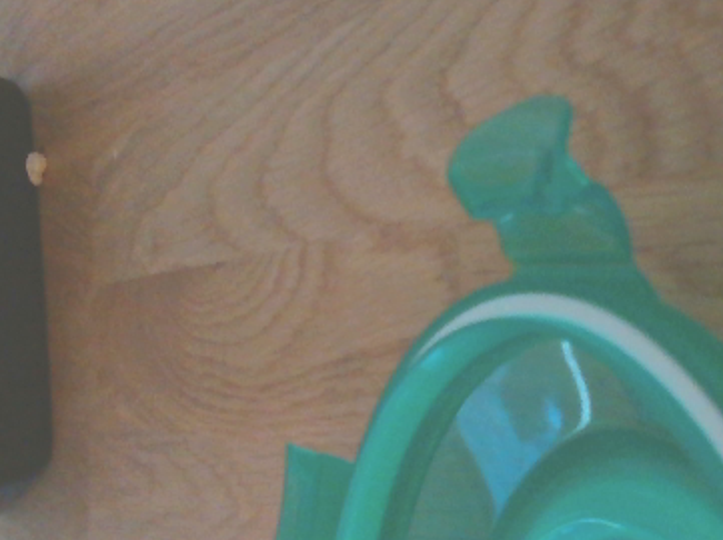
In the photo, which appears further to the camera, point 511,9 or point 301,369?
point 301,369

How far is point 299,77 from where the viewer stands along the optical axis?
29.7 centimetres

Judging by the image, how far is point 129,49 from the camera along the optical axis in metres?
0.406

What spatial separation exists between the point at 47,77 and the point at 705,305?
36.8 centimetres

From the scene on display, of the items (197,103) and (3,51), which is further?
(3,51)

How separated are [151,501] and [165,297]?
0.064 meters

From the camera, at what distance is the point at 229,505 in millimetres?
330

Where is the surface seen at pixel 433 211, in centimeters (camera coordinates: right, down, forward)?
(1.4, -1.2, 24.4)

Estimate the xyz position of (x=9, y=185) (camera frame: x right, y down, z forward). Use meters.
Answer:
(-0.136, -0.033, 0.487)

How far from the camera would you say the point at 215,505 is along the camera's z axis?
33.8 centimetres

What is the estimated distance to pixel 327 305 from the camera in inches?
11.15

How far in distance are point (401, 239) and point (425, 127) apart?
24 mm

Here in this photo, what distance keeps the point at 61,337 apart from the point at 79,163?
6.7 cm

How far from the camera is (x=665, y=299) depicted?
7.29 inches

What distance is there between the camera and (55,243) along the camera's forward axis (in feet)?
1.562

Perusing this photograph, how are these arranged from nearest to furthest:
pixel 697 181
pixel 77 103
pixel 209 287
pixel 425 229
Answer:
pixel 697 181, pixel 425 229, pixel 209 287, pixel 77 103

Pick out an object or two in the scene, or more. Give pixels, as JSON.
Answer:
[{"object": "lid", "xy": [621, 505]}]

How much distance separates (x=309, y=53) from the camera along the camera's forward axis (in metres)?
0.292
